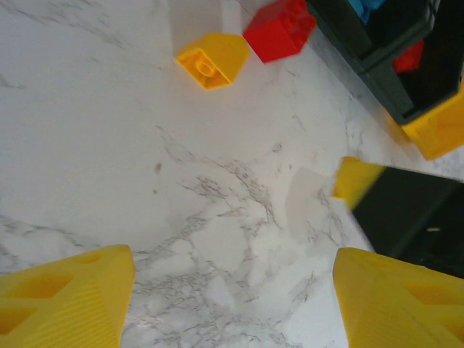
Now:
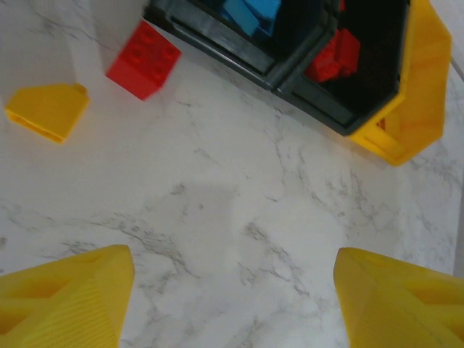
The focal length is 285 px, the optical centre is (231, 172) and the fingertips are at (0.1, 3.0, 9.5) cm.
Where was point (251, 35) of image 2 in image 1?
[360, 19]
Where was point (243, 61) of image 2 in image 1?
[348, 43]
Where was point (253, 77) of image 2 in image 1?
[351, 58]
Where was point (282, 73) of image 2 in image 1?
[378, 58]
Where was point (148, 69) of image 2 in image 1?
[295, 35]
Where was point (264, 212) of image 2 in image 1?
[330, 181]
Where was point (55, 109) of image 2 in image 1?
[229, 56]
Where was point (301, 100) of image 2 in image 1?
[379, 86]
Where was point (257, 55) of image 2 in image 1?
[361, 38]
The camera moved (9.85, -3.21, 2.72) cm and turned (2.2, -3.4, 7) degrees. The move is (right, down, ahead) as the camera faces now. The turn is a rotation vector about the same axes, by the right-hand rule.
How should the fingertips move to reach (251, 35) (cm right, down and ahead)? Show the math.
In image 1: (360, 19)
Lens distortion: small
Without the rotation = (360, 19) rotated by (-2.2, 3.4, -7) degrees = (359, 13)
Disparity in x = 359 - 251 = 108 px
Pixels from centre = 359 - 231 = 128 px
Depth = (focal length × move right - pixels from centre × move ahead) / disparity = (285 × 9.85 - 128 × 2.72) / 108 = (2807.25 - 348.16) / 108 = 2459.09 / 108 = 22.8 cm
Right of the camera ≈ 1.7 cm
Down from the camera ≈ -11.1 cm
From the fingertips = (right, down, depth) - fingertips = (1.7, -11.1, 22.8) - (0.1, 3.0, 9.5) = (1.6, -14.1, 13.3) cm
Between the fingers? no
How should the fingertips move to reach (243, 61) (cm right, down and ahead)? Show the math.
In image 1: (348, 43)
Lens distortion: small
Without the rotation = (348, 43) rotated by (-2.2, 3.4, -7) degrees = (350, 39)
Disparity in x = 350 - 243 = 107 px
Pixels from centre = 350 - 231 = 119 px
Depth = (focal length × move right - pixels from centre × move ahead) / disparity = (285 × 9.85 - 119 × 2.72) / 107 = (2807.25 - 323.68) / 107 = 2483.57 / 107 = 23.2 cm
Right of the camera = (x - centre x) × depth / focal length = (243 - 231) × 23.2 / 285 = 1.0 cm
Down from the camera = (y - centre y) × depth / focal length = (61 - 172) × 23.2 / 285 = -9.0 cm
From the fingertips = (right, down, depth) - fingertips = (1.0, -9.0, 23.2) - (0.1, 3.0, 9.5) = (0.9, -12.0, 13.7) cm
Between the fingers? no
